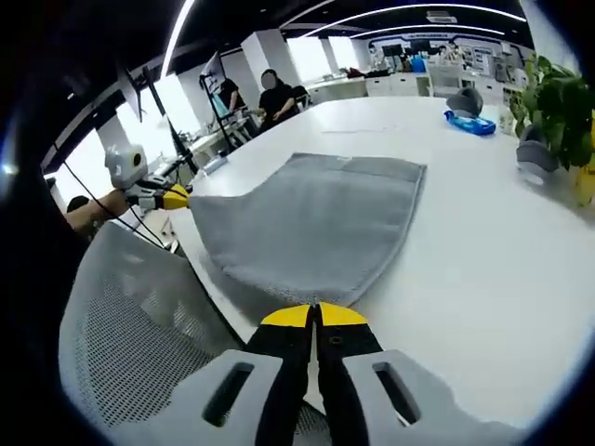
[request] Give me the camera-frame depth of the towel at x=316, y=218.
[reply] 0.303 metres or so.
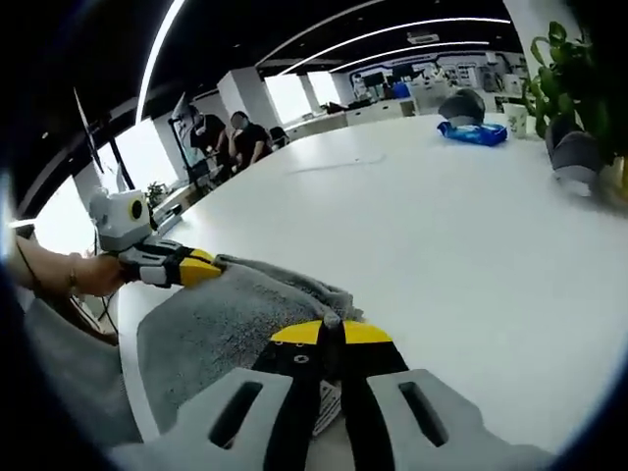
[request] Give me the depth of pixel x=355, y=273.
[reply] 0.175 metres or so.
